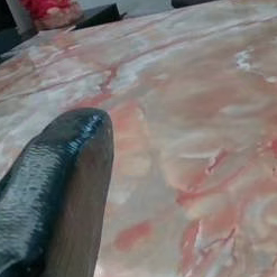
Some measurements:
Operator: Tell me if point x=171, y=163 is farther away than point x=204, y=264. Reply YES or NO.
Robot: YES
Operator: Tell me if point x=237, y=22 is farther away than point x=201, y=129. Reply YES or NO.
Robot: YES
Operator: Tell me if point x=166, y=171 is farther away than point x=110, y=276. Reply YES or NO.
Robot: YES
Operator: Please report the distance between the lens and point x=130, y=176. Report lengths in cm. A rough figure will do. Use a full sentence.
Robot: The depth of point x=130, y=176 is 36 cm.
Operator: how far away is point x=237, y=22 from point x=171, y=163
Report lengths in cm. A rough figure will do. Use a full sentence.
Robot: A string stretched from point x=171, y=163 to point x=237, y=22 would measure 37 cm.
